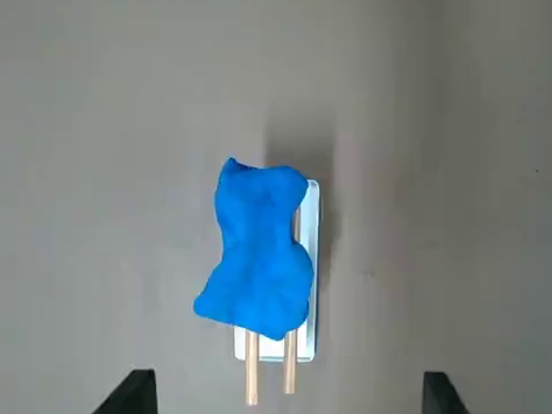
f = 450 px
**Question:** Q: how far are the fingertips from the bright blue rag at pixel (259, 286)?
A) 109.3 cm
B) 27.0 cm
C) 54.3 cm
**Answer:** B)

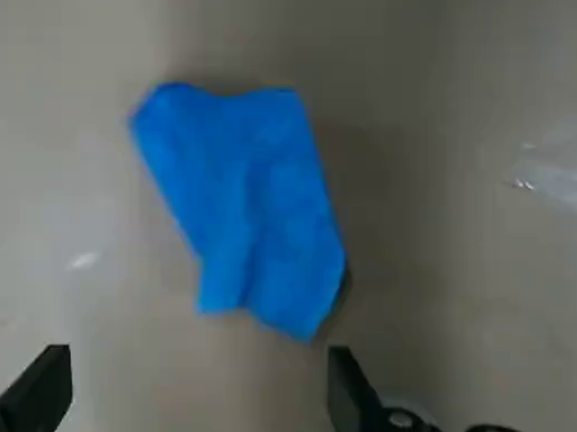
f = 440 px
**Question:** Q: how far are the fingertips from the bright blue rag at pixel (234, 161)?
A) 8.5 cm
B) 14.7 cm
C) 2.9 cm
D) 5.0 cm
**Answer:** B)

